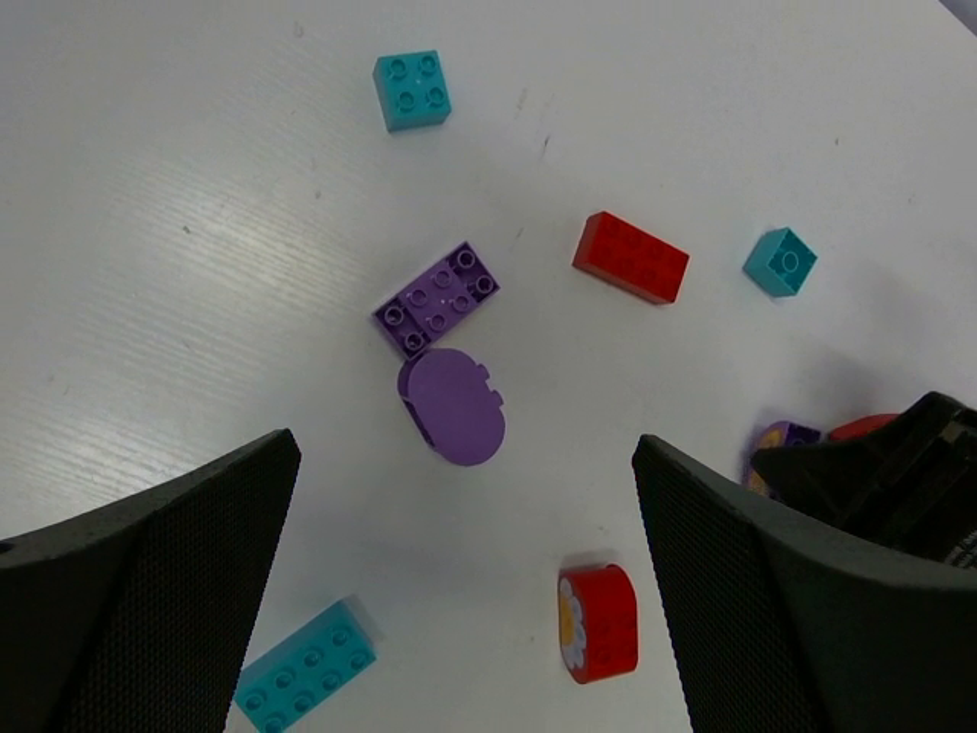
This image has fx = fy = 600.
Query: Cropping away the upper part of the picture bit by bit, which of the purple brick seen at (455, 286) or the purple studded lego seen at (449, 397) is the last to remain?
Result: The purple studded lego
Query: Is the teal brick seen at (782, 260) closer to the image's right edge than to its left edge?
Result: Yes
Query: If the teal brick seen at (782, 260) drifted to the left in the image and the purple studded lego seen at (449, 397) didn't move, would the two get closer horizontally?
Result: Yes
